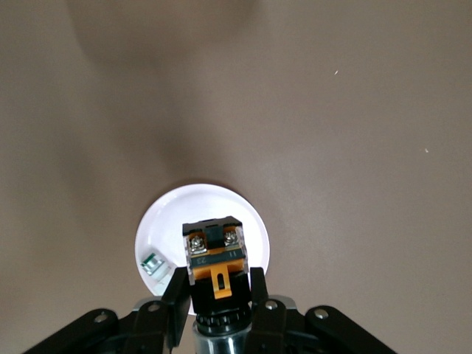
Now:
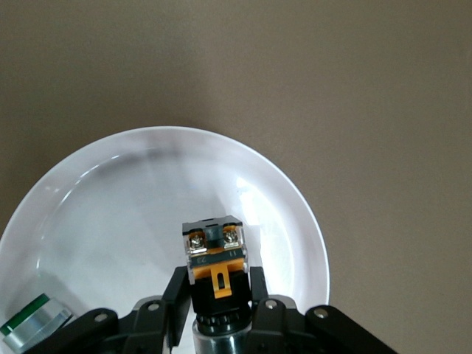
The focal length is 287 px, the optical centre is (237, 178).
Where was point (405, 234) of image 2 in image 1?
[312, 224]
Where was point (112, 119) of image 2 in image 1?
[173, 181]
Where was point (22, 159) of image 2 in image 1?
[139, 201]
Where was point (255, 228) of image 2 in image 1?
hidden
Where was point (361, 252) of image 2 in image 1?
[290, 233]
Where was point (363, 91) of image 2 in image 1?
[285, 158]
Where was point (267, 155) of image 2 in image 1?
[241, 191]
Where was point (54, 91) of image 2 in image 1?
[149, 172]
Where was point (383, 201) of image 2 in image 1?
[299, 209]
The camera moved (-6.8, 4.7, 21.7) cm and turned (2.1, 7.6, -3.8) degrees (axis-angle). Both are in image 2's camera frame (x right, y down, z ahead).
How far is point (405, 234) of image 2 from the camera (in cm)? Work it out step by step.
In image 1: (312, 224)
Lens distortion: small
Corrected for the turn = (312, 224) rotated by (-2.1, -7.6, 3.8) degrees = (269, 237)
Shift in x = 269 - 405 = -136 px
Pixels from centre = 269 - 237 = 32 px
Depth = (focal length × move right - pixels from centre × move ahead) / shift = (287 × (-6.8) - 32 × 21.7) / (-136) = (-1951.6 - 694.4) / (-136) = -2646 / (-136) = 19.5 cm
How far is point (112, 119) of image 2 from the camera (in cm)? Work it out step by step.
In image 1: (173, 181)
Lens distortion: small
Corrected for the turn = (173, 181) rotated by (-2.1, -7.6, 3.8) degrees = (131, 186)
Shift in y = 186 - 119 = 67 px
Pixels from centre = 186 - 178 = 8 px
Depth = (focal length × move down - pixels from centre × move ahead) / shift = (287 × 4.7 - 8 × 21.7) / 67 = (1348.9 - 173.6) / 67 = 1175.3 / 67 = 17.5 cm
